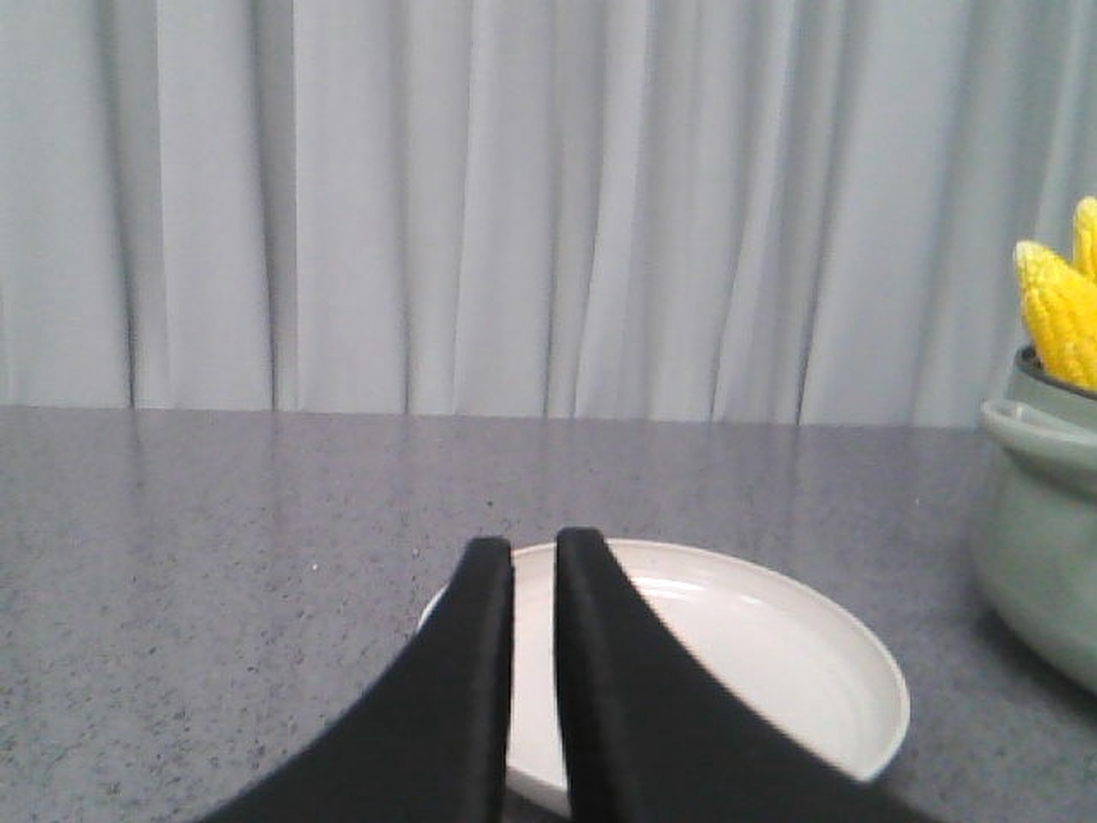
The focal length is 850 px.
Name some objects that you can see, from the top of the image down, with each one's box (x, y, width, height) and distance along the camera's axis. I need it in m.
- white curtain: [0, 0, 1097, 425], 0.788 m
- yellow banana: [1015, 207, 82, 184], 0.424 m
- green ceramic pot: [974, 348, 123, 343], 0.382 m
- white plate: [507, 540, 403, 274], 0.384 m

